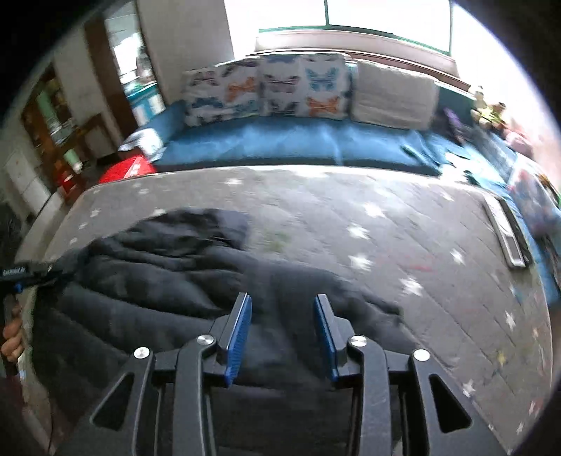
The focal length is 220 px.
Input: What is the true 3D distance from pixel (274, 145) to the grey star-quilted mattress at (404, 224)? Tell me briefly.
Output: 0.738 meters or so.
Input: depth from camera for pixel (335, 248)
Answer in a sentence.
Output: I'd estimate 0.230 meters.
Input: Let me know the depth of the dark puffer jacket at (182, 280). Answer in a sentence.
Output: That's 0.149 meters.
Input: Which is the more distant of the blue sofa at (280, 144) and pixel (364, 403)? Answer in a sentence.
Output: The blue sofa at (280, 144) is the more distant one.
